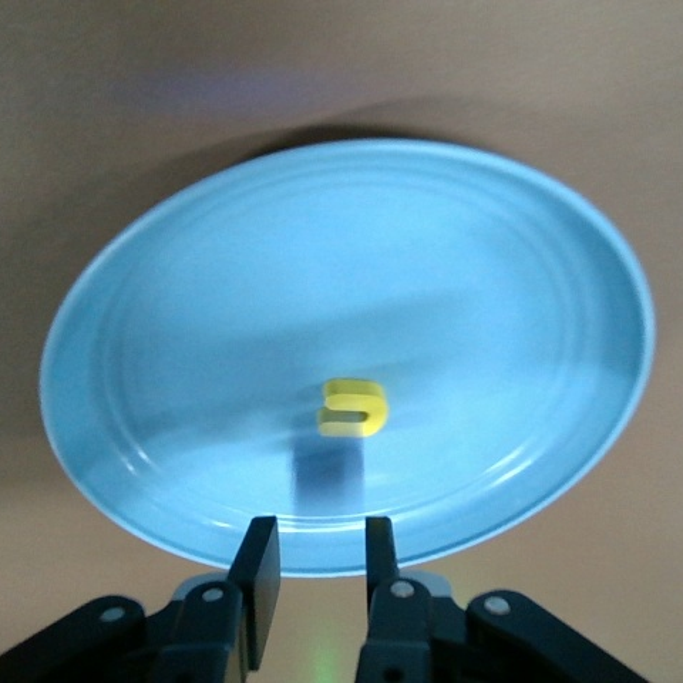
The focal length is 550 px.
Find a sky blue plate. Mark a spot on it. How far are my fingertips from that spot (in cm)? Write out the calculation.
Where the fingertips would meet: at (321, 544), depth ≈ 16.4 cm
Sky blue plate: at (434, 271), depth ≈ 17.4 cm
Forward = object depth - fingertip depth = 17.4 - 16.4 = 1.0 cm
Right of the fingertips ≈ 3.5 cm
Down from the fingertips ≈ -8.3 cm
Straight-line distance = sqrt(forward^2 + right^2 + down^2) = sqrt(1.0^2 + 3.5^2 + (-8.3)^2) = 9.1 cm
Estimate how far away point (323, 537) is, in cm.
24.7
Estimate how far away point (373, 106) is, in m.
0.143
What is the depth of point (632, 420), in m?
0.242
